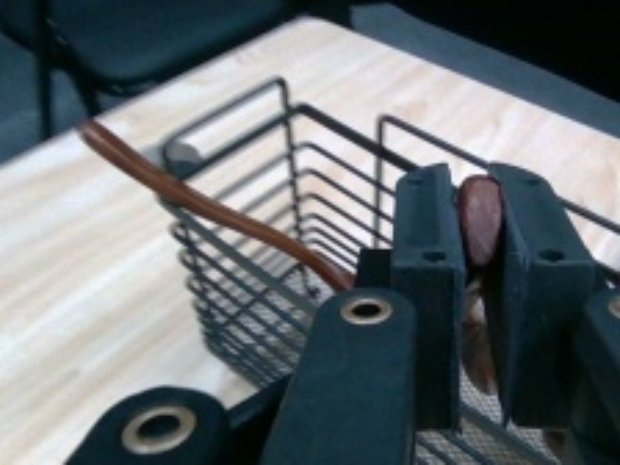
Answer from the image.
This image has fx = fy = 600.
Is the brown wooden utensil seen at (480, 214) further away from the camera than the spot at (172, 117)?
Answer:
No
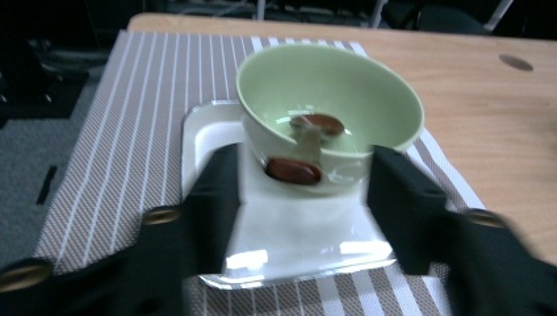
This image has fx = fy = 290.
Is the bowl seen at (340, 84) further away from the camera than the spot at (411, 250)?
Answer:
Yes
